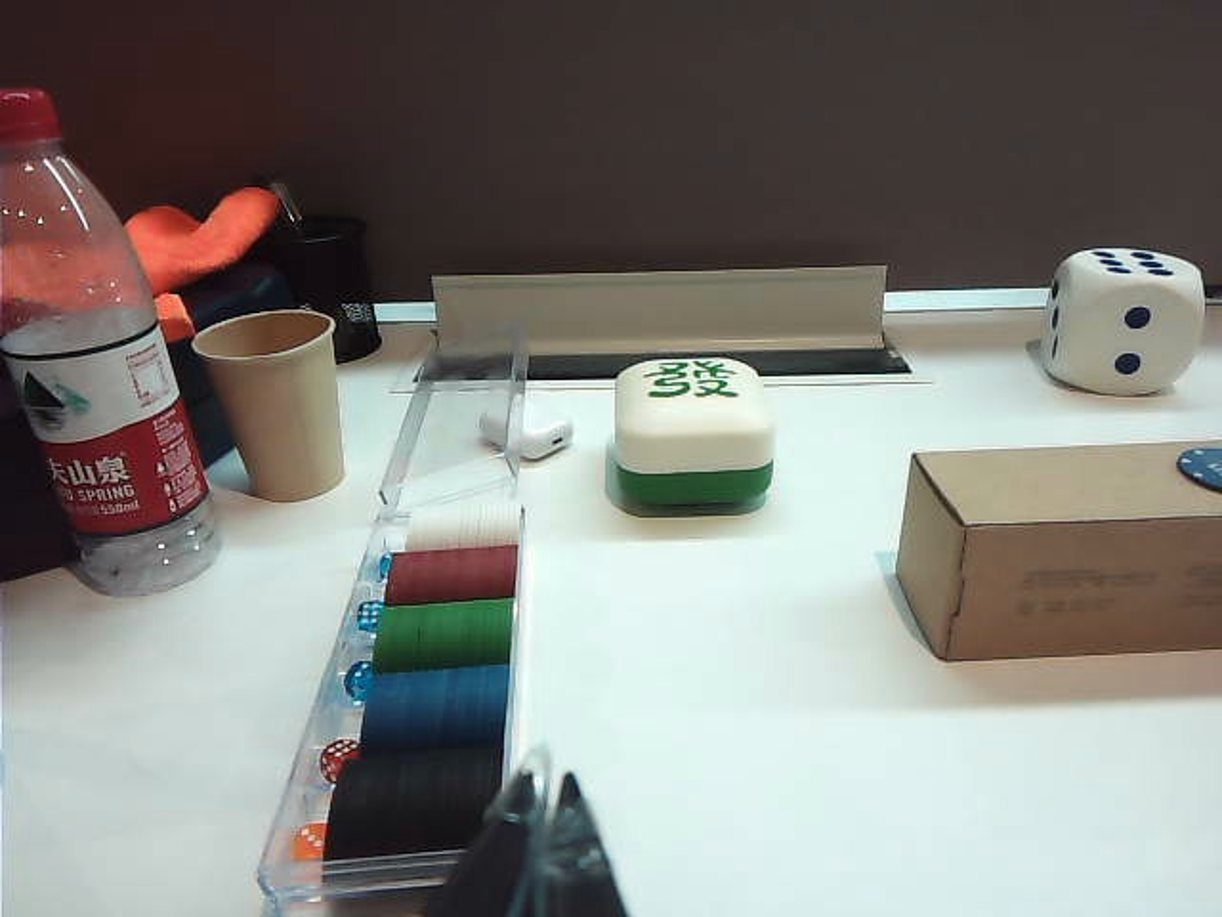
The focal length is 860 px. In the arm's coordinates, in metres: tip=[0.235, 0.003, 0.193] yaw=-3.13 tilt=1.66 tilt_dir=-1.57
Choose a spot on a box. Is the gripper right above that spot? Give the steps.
Box: pixel (1079, 549)
Where the gripper would land: below the image
Gap right in the image ≈ 0.181 m
Gap up in the image ≈ 0.232 m
Image right, in the arm's axes = (cos(yaw), sin(yaw)) = (cos(-3.13), sin(-3.13)) = (-1.000, -0.012)
Image up, in the arm's axes = (-sin(yaw), cos(yaw)) = (0.012, -1.000)
Move = gap right * image right + gap up * image up = 0.181 * (-1.000, -0.012) + 0.232 * (0.012, -1.000) = (-0.178, -0.234) m
Target = tip + move = (0.235, 0.003) + (-0.178, -0.234) = (0.057, -0.231) m
Distance to move = sqrt((-0.178)^2 + (-0.234)^2) = 0.294 m
Lined up (within 0.02 m)? 0.294 >= 0.02, so no
